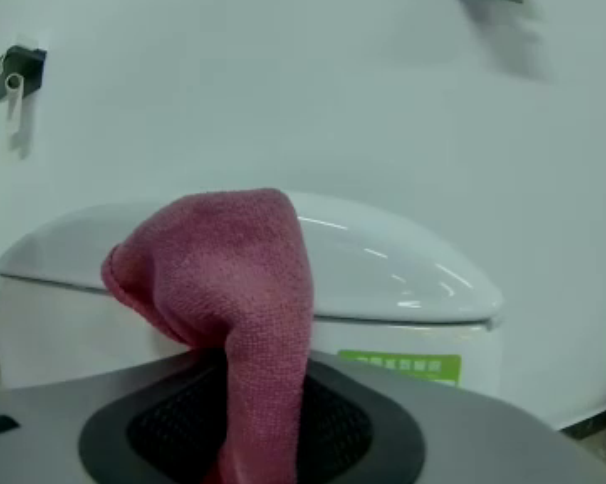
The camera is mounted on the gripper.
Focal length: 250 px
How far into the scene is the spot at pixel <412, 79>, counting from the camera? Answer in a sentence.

Measured from the camera, the spot at pixel <412, 79> is 0.338 m away.

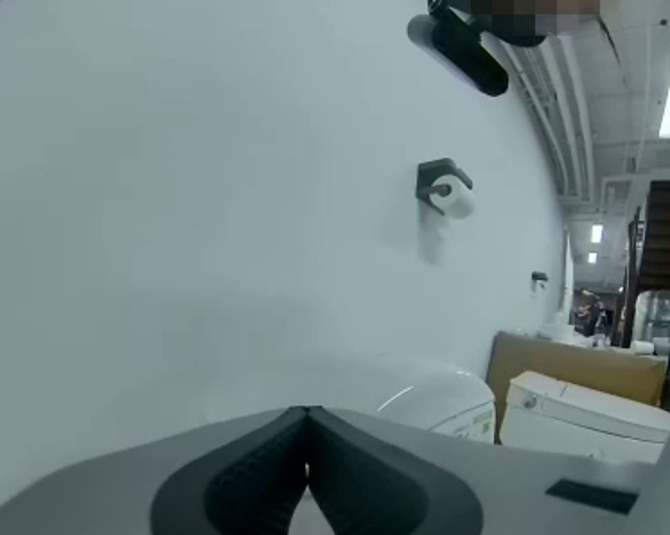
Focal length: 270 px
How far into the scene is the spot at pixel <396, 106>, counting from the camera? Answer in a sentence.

Measured from the camera, the spot at pixel <396, 106> is 0.673 m away.

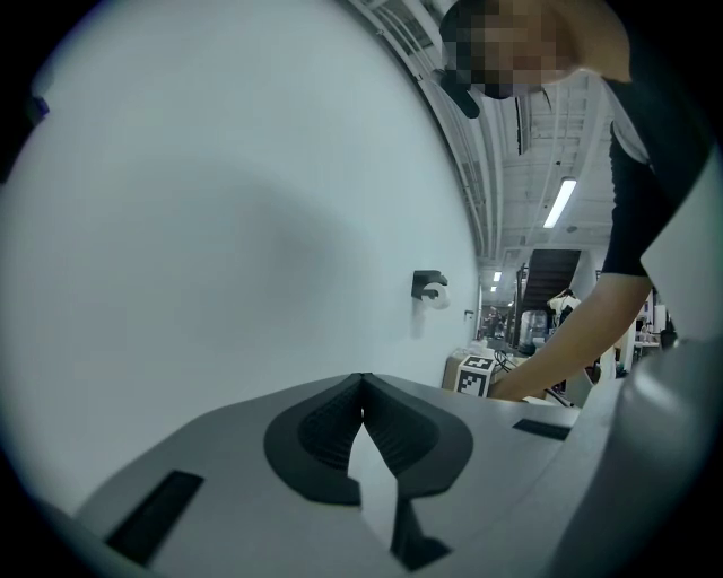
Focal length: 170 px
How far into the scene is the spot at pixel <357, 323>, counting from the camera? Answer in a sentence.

Measured from the camera, the spot at pixel <357, 323> is 0.393 m away.

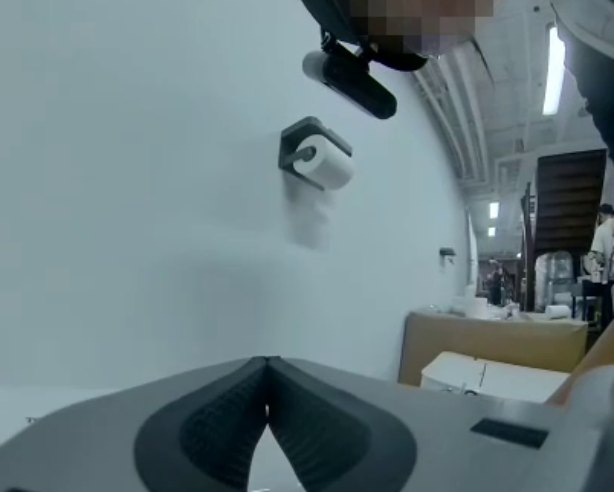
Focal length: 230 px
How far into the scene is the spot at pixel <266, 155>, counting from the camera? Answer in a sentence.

Measured from the camera, the spot at pixel <266, 155> is 0.476 m away.

